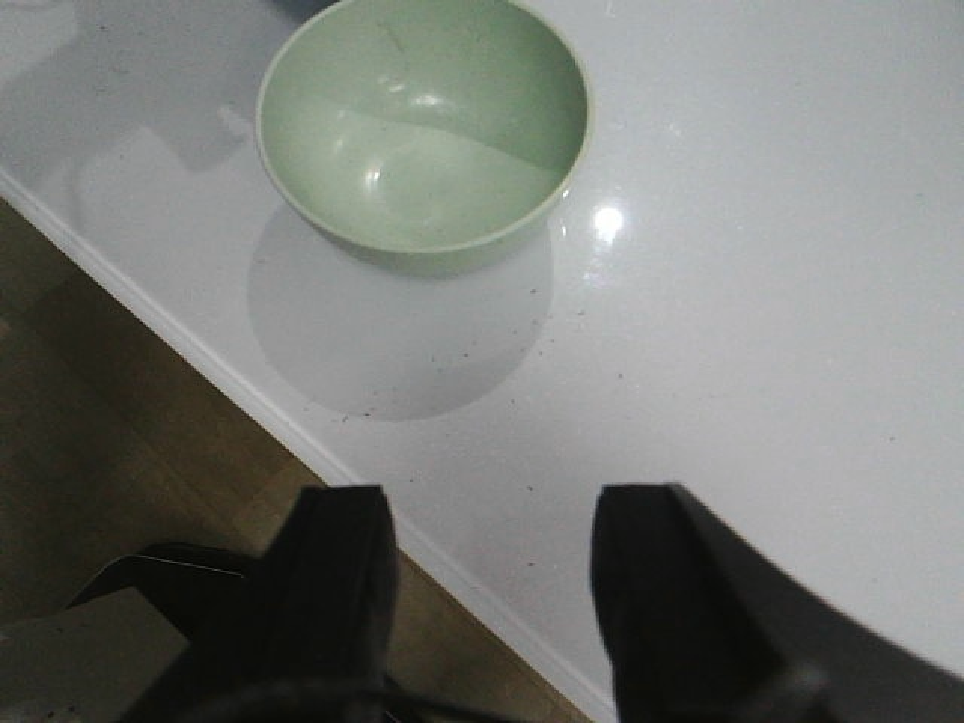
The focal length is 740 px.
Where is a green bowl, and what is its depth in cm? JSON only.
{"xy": [424, 124], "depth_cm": 35.1}
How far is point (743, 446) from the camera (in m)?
0.30
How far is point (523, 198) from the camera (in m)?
0.34
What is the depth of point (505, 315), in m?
0.33
